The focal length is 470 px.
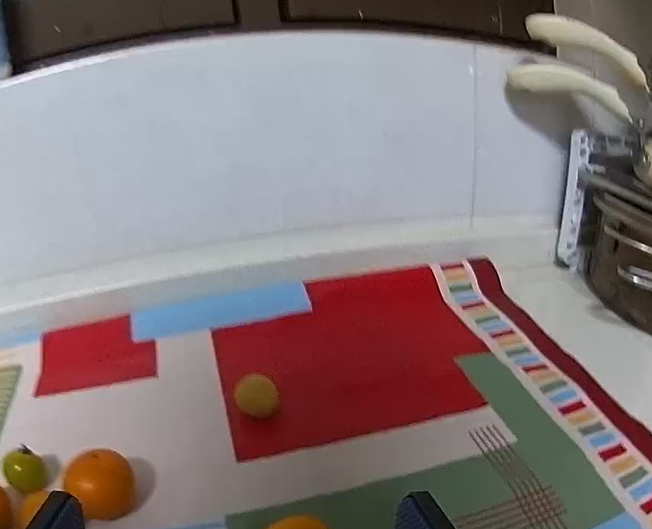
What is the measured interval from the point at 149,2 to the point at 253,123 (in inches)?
6.66

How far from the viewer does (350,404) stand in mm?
312

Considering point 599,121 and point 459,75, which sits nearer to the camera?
point 459,75

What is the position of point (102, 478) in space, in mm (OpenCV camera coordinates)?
(-115, 109, 207)

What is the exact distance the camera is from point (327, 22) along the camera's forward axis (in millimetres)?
449

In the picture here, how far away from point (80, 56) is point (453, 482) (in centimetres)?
46.5

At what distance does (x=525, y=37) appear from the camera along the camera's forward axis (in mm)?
519

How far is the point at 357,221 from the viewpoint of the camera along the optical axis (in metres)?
0.469

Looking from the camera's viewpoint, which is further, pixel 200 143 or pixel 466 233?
pixel 466 233

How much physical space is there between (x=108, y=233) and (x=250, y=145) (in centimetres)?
15.0

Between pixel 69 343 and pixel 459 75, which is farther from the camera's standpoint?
pixel 459 75

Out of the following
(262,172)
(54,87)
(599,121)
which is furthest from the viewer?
(599,121)

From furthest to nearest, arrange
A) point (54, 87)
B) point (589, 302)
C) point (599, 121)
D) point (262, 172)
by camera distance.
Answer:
point (599, 121)
point (589, 302)
point (262, 172)
point (54, 87)

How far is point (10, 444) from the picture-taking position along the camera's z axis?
26.3 centimetres

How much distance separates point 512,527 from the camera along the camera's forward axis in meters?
0.216

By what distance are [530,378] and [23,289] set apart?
0.451m

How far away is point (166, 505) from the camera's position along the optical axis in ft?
0.745

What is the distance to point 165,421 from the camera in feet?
0.969

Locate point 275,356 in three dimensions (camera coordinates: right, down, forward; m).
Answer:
(-0.039, 0.071, 0.363)

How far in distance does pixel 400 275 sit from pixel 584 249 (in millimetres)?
257

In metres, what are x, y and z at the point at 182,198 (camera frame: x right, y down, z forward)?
(-0.125, -0.062, 0.407)

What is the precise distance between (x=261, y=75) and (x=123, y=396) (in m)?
0.290

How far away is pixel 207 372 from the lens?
0.348 metres
